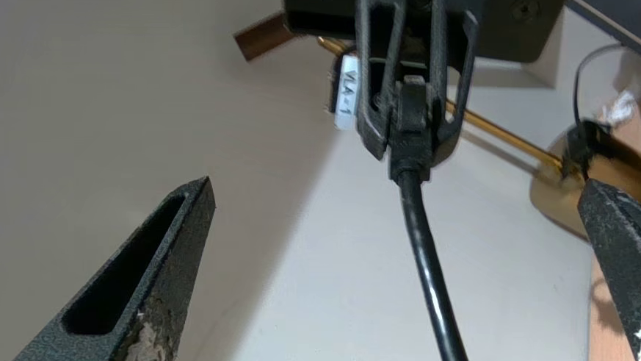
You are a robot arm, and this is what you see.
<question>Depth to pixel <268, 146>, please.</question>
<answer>The camera is 51.9 centimetres from pixel <268, 146>.</answer>
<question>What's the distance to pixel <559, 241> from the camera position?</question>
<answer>Approximately 58.2 centimetres.</answer>
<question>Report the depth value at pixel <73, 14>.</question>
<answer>I'd say 53.0 centimetres.</answer>
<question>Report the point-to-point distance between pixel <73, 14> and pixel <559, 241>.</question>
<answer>Looks like 61.6 centimetres.</answer>
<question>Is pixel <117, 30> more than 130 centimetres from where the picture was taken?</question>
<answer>no</answer>
